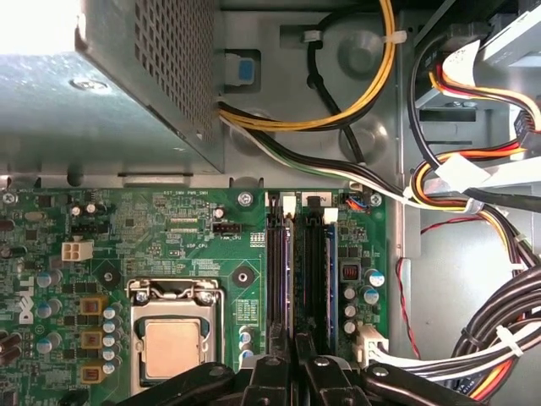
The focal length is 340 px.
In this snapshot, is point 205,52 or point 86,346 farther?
point 86,346

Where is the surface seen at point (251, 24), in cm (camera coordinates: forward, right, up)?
(20.0, -1.1, 11.0)

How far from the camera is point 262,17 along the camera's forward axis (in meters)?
0.200

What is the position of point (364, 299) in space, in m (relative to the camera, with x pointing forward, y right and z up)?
(0.177, 0.051, -0.049)

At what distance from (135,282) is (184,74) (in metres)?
0.123

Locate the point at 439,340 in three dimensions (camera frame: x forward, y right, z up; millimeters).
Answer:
(201, 103, -81)

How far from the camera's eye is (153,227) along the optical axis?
18.7 centimetres

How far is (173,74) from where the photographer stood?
0.093 meters

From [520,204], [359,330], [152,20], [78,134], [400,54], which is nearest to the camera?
[152,20]

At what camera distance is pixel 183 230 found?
7.36 inches

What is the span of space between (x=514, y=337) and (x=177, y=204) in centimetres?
16.7

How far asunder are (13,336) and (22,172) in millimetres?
91

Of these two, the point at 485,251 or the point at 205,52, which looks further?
the point at 485,251

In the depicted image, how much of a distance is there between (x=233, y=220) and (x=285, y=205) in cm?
3.4

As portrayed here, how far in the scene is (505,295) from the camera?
137 mm

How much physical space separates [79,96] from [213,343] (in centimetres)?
14.9

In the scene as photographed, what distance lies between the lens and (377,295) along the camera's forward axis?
177 mm

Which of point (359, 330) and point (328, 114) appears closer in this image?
point (359, 330)

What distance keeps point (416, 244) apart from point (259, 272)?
9.1 centimetres

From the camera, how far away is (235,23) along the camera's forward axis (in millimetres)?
200

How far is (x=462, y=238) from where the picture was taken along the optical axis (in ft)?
0.661

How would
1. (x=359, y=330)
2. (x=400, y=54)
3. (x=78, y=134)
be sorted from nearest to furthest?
(x=78, y=134)
(x=359, y=330)
(x=400, y=54)

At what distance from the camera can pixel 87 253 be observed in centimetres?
18.1
